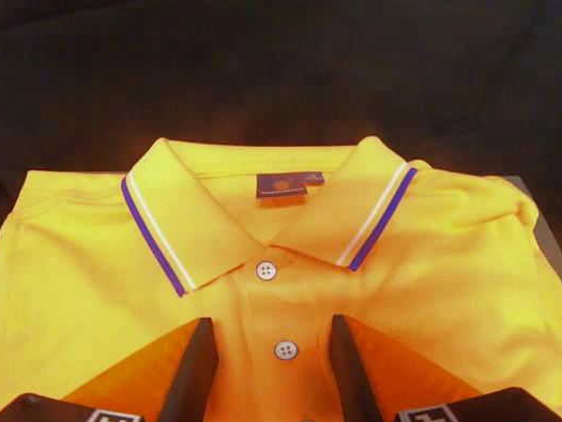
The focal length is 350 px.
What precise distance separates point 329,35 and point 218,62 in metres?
0.192

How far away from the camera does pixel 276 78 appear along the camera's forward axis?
0.557 metres

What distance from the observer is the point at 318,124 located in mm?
643

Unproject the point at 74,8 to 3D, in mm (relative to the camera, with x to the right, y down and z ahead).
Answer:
(-343, -376, 391)

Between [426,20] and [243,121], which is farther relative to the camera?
[243,121]

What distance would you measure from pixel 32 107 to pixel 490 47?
3.026 ft

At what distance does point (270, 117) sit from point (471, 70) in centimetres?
40.8

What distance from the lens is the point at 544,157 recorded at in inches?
27.74

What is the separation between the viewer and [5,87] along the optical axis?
0.495 meters

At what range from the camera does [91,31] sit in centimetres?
43.8

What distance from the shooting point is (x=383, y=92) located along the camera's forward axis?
581mm

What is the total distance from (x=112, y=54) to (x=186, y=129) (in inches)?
8.88

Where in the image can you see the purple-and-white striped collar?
[340, 223]

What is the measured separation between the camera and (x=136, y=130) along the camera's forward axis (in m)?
0.631

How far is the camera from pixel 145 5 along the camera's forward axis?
0.415m

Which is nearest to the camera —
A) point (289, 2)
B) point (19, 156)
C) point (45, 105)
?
point (289, 2)

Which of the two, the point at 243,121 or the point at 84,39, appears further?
the point at 243,121

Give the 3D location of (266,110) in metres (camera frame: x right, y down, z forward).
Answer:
(-0.027, -0.212, 0.614)
